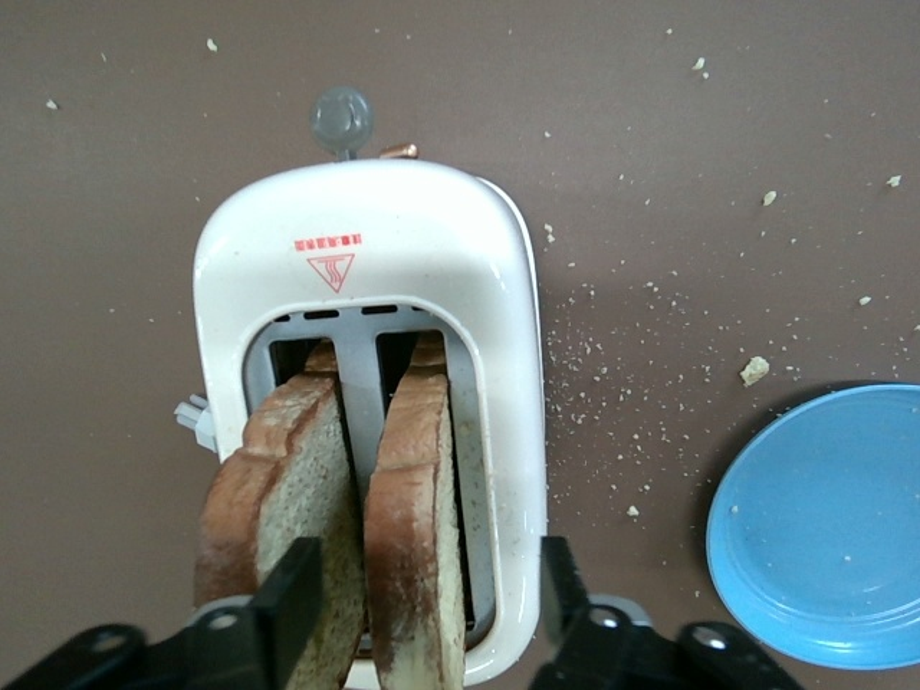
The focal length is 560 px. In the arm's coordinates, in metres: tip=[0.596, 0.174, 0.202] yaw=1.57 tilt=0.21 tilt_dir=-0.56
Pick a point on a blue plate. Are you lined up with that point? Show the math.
Blue plate: at (812, 532)
Where the gripper would land: (429, 561)
Offset right in the image ~ 0.218 m
Offset up in the image ~ -0.114 m (as if seen from straight overhead; perspective puts the point's pixel above the landing spot)
Image right, in the arm's axes = (cos(yaw), sin(yaw)) = (cos(1.57), sin(1.57)) = (0.001, 1.000)
Image up, in the arm's axes = (-sin(yaw), cos(yaw)) = (-1.000, 0.001)
Move = offset right * image right + offset up * image up = 0.218 * (0.001, 1.000) + (-0.114) * (-1.000, 0.001) = (0.114, 0.218) m
Goal = tip + move = (0.596, 0.174) + (0.114, 0.218) = (0.710, 0.392) m
Length of the move = sqrt(0.114**2 + 0.218**2) = 0.246 m
Lined up (within 0.02 m)? 0.246 >= 0.02, so no
